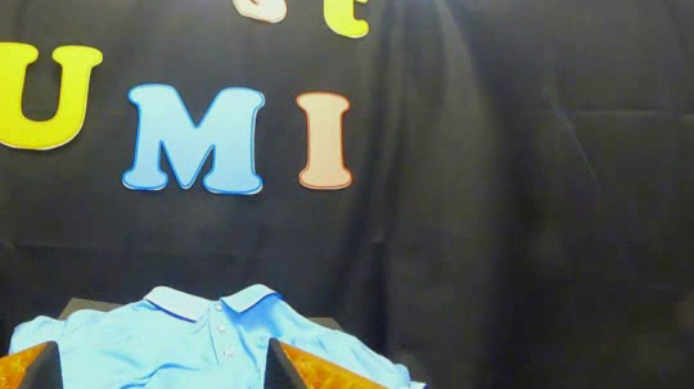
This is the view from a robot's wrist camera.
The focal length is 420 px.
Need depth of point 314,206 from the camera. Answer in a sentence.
In this image, the depth of point 314,206 is roughly 117 cm.
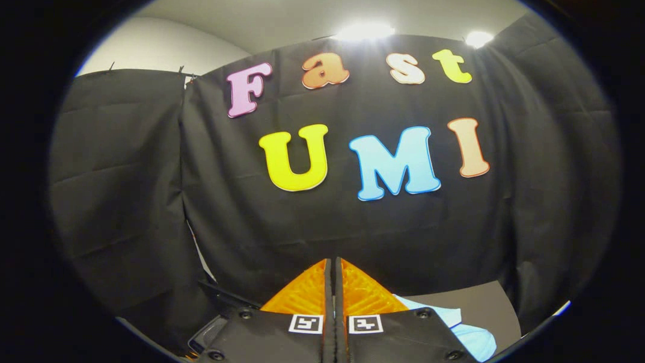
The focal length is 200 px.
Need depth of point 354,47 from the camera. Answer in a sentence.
In this image, the depth of point 354,47 is roughly 80 cm.
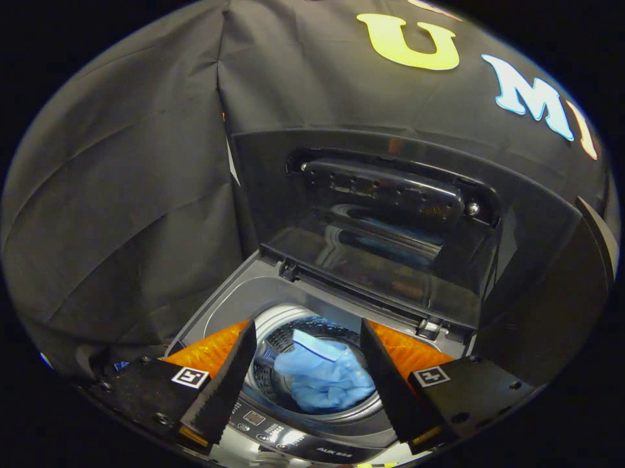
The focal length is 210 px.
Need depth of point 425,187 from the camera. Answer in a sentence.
In this image, the depth of point 425,187 is roughly 15 cm.
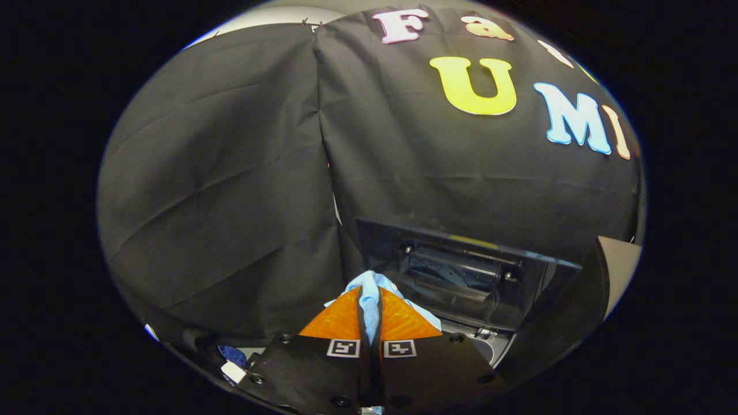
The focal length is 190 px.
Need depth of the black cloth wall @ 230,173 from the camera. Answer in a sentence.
In this image, the depth of the black cloth wall @ 230,173 is roughly 46 cm.
